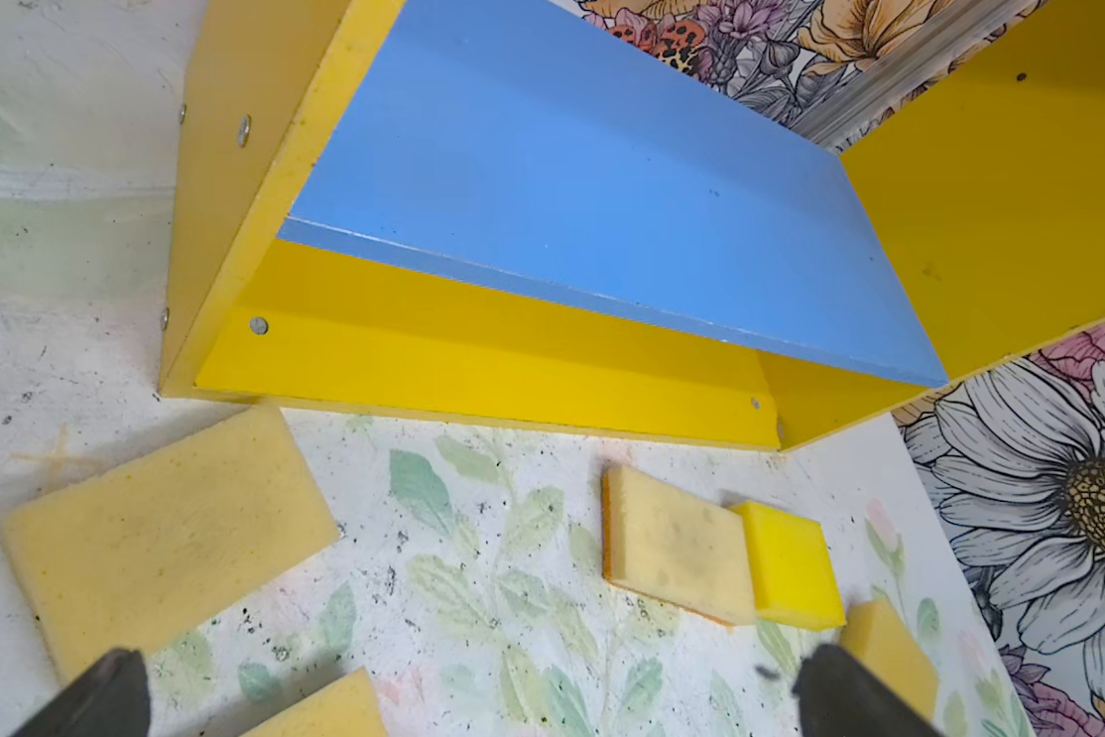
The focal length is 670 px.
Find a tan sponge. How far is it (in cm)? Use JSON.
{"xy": [166, 541], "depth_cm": 27.0}
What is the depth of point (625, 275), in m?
0.315
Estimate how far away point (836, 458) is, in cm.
63.2
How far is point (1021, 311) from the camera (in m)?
0.453
